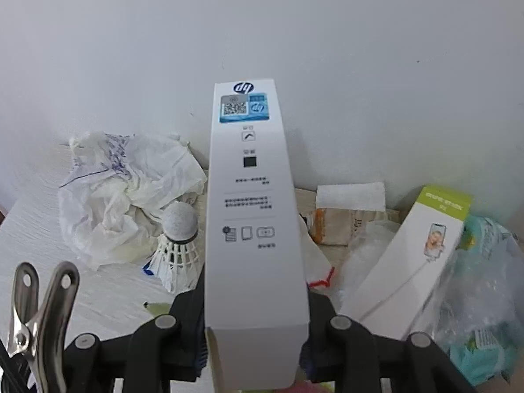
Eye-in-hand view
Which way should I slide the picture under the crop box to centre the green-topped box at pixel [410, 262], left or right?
Left
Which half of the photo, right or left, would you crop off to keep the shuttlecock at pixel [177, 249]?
Right
